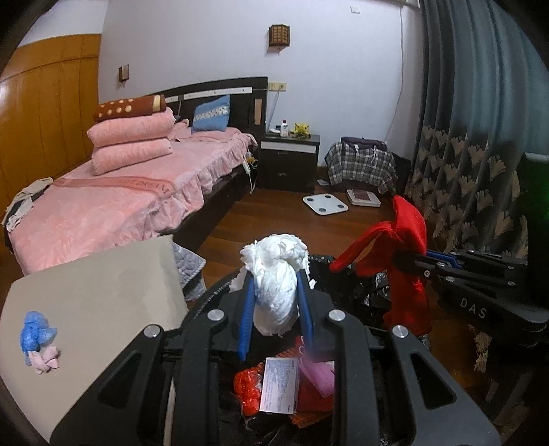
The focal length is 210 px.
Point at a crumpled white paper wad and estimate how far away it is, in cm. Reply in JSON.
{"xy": [278, 278], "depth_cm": 10.7}
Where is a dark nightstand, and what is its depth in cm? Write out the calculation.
Location: (288, 161)
Edge pixels: (258, 160), (317, 164)
Apparent size = sqrt((317 - 258)^2 + (164 - 160)^2) = 59 px
Physical size: about 49.7 cm
Distance = focal length * physical size / apparent size = 210 * 49.7 / 59 = 176.9 cm
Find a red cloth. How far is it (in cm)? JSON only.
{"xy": [408, 247], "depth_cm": 14.8}
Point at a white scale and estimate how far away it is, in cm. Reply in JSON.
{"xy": [325, 205], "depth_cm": 161.6}
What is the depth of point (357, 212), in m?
1.566
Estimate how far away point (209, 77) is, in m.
1.730
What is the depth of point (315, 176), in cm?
172.7
